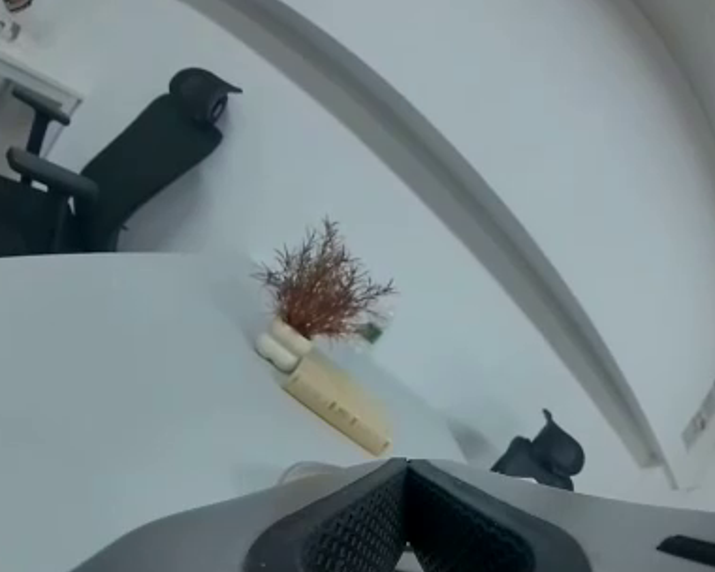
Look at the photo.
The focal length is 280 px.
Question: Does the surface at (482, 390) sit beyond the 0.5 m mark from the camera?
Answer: yep

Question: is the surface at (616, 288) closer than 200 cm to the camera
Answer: yep

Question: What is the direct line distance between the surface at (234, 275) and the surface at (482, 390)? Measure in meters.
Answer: It comes to 1.053 m.

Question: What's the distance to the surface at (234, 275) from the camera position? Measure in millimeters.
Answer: Looks like 761 mm.

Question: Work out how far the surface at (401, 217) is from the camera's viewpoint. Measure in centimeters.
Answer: Close to 102.9 cm.

